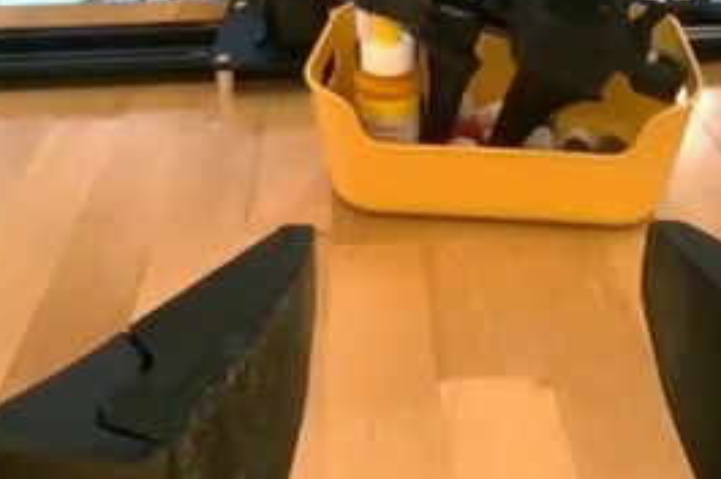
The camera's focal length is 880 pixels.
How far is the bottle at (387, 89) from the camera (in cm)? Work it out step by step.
Real span ≈ 6.5 cm
Endpoints: (387, 20), (387, 140)
Apparent span = 140 − 20 = 120 px
Distance = focal length × real span / apparent span = 880 × 6.5 / 120 = 47.7 cm
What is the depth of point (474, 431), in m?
0.35
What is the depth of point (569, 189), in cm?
45.5
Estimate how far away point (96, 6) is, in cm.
74.2
